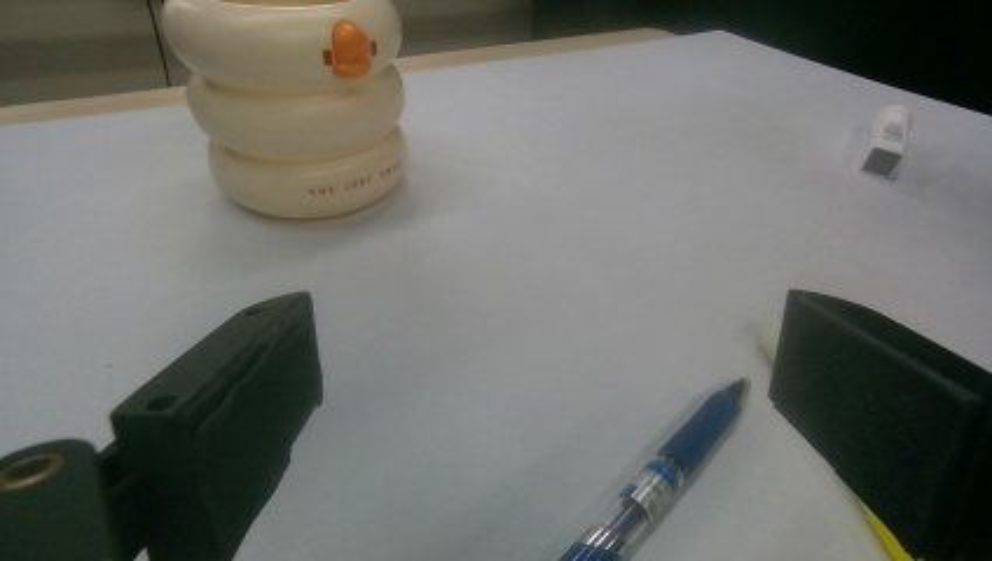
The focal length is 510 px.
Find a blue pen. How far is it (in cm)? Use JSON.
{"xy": [611, 538], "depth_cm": 14.6}
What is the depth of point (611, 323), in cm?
22.0
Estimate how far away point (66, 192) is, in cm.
26.4
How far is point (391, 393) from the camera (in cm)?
18.5
